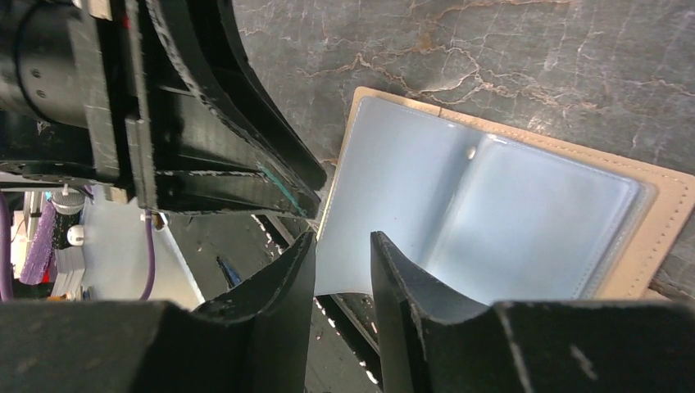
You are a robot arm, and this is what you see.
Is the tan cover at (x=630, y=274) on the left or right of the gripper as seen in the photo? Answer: Right, as far as I can tell.
